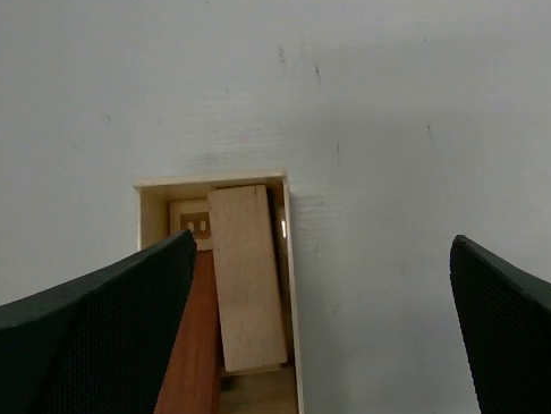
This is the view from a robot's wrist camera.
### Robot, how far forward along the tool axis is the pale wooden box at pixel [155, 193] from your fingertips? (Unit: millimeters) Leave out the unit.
65

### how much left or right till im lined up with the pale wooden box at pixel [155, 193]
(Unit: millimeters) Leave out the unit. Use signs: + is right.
-91

